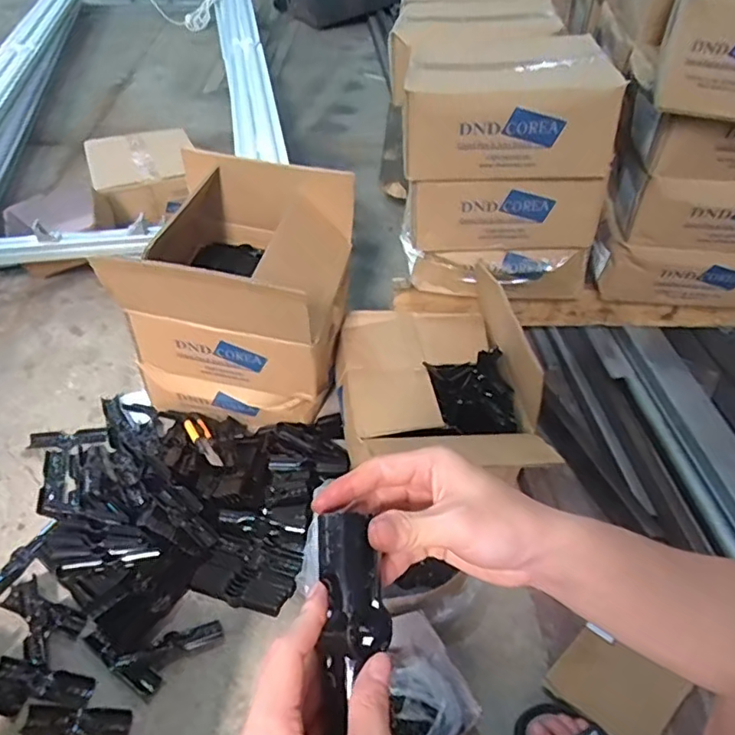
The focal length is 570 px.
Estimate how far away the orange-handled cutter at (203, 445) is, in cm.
94.4
